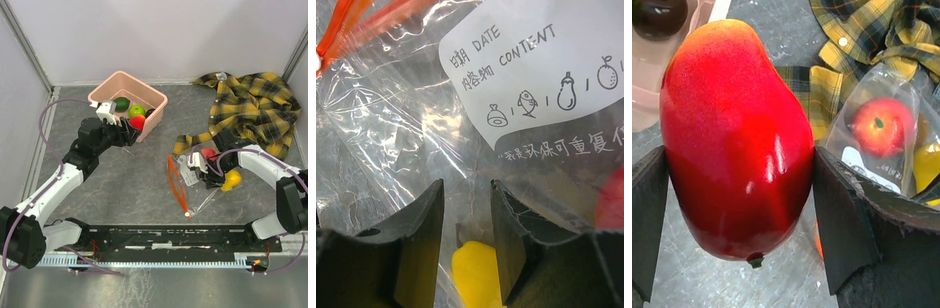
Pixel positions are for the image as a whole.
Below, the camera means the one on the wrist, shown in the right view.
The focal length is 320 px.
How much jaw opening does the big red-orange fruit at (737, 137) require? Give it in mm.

About 60 mm

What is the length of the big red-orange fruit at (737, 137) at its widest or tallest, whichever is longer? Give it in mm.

About 102 mm

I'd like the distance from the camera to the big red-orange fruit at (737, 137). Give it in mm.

About 116 mm

